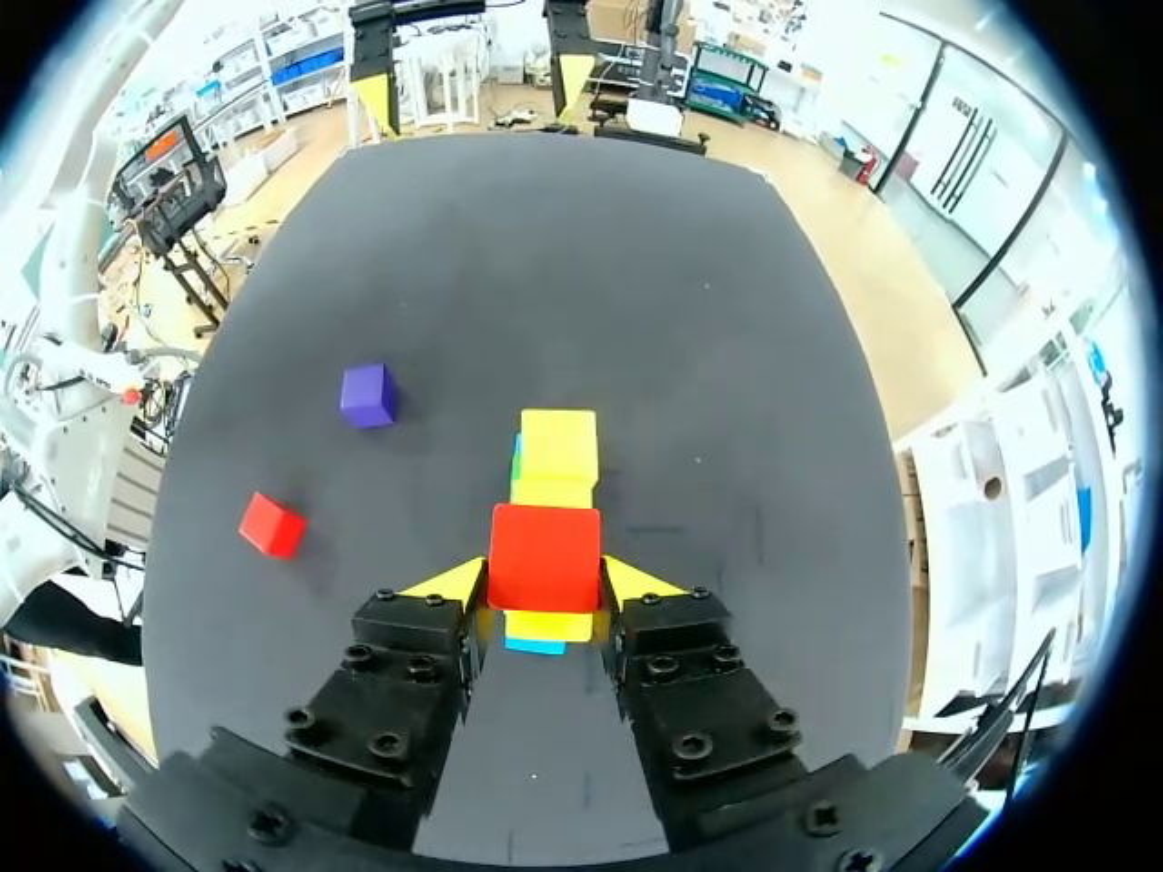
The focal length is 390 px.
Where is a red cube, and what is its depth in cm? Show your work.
Pixel: (542, 556)
Edge pixels: (487, 558), (600, 558)
Size in pixels = 600 - 487 = 113 px
Actual size ≈ 3.1 cm
Distance = focal length * actual size / size in pixels = 390 * 3.1 / 113 = 10.7 cm
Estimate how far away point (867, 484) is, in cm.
24.7
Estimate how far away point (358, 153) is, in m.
0.422
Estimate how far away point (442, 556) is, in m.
0.212
